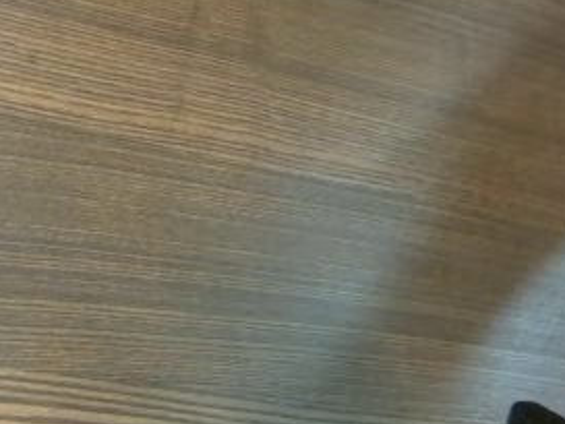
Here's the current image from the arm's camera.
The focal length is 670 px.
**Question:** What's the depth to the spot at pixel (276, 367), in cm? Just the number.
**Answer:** 35.8

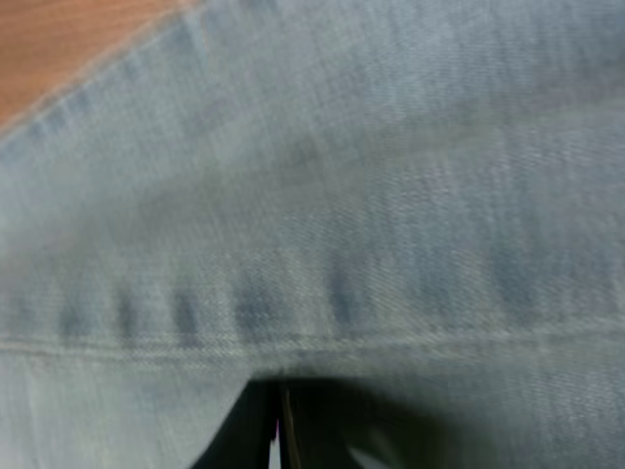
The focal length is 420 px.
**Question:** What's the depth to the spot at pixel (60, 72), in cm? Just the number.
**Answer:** 13.0

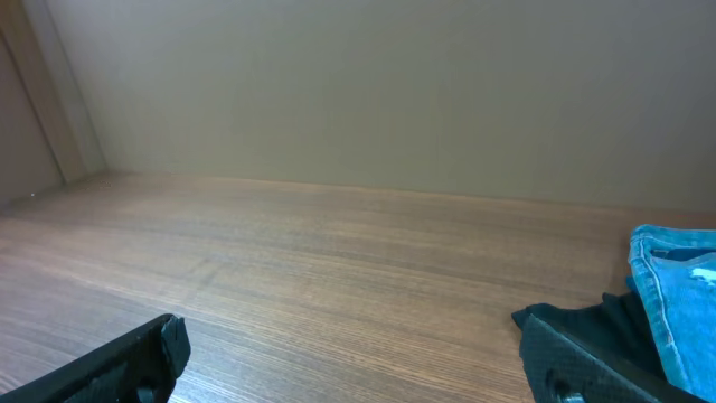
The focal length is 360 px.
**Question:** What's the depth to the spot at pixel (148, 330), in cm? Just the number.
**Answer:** 8.0

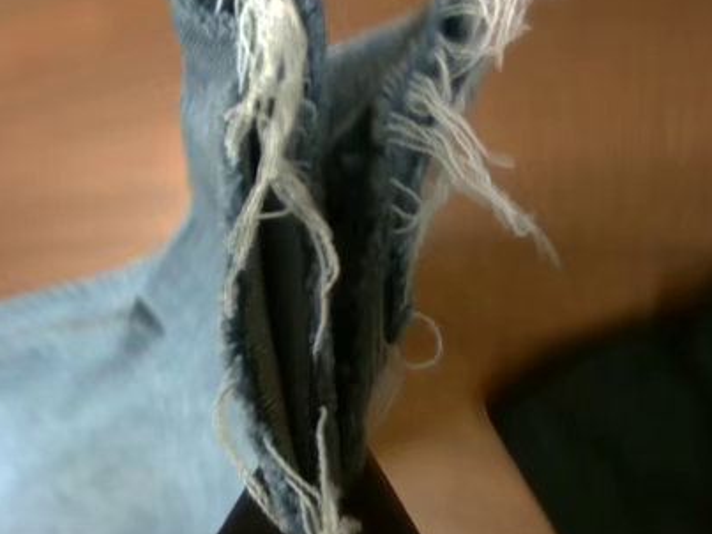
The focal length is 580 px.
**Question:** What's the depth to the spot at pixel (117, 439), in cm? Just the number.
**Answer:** 40.3

